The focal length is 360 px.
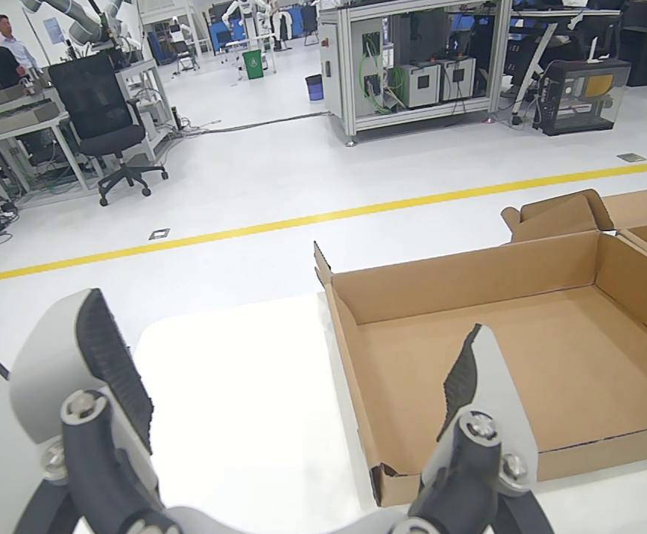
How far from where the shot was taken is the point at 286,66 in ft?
19.516

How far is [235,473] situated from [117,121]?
10.953 feet

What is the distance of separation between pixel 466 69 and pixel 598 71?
90.4cm

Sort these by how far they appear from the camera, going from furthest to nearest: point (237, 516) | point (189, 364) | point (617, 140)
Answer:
point (617, 140), point (189, 364), point (237, 516)

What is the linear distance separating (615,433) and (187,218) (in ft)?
8.190

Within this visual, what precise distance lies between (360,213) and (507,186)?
2.957 feet

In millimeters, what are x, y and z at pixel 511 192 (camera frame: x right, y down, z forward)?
(1087, -430, 2223)

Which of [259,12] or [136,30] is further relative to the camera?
[259,12]

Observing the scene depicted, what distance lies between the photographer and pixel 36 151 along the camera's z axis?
3.463 m

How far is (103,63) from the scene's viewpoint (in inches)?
107.19

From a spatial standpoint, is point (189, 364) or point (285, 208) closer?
point (189, 364)

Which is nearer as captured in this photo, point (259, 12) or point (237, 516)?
point (237, 516)

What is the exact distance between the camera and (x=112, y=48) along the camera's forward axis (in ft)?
10.247

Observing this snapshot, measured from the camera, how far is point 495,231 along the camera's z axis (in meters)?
1.912

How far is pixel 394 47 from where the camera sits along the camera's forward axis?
3.204 meters

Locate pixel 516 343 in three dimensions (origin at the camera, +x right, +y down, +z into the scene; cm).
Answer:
(20.2, 8.0, 38.4)

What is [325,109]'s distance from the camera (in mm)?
4054

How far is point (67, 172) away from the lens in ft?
11.635

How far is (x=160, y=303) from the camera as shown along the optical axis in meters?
1.714

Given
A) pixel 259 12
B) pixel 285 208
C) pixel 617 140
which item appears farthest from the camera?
pixel 259 12

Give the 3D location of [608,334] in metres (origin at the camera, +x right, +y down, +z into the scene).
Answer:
(0.293, 0.069, 0.380)

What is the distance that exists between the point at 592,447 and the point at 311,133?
11.521 ft

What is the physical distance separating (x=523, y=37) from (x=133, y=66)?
132.82 inches
